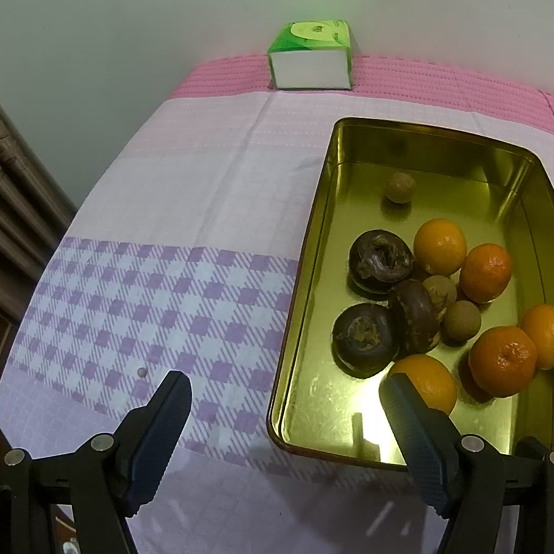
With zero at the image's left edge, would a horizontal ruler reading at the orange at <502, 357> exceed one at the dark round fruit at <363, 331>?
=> yes
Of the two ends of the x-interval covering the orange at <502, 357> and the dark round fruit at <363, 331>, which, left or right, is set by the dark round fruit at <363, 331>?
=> left
